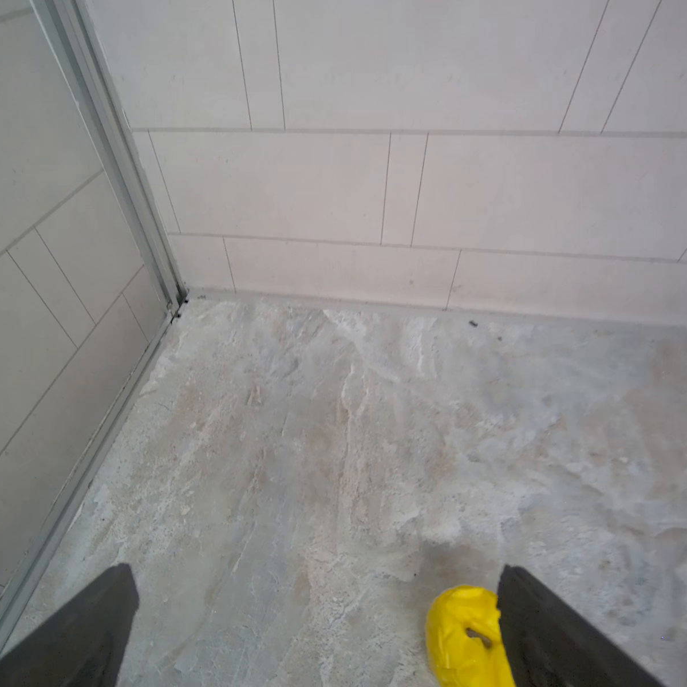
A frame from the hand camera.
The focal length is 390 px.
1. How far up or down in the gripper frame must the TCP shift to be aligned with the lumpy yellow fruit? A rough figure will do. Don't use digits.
down: nineteen centimetres
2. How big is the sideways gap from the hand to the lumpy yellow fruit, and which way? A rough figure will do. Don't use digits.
right: ten centimetres
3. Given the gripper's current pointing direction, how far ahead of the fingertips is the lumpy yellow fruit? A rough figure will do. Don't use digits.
eight centimetres
